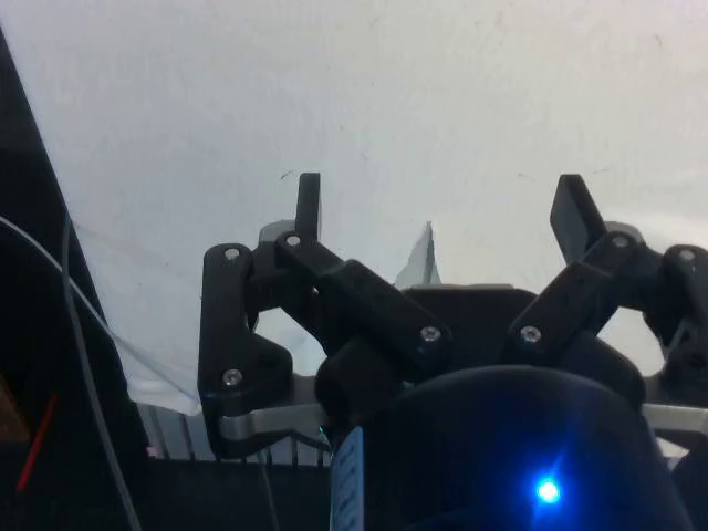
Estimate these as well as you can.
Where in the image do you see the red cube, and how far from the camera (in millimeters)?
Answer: I don't see any red cube in this image.
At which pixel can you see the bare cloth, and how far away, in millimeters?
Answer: (x=443, y=99), 588 mm
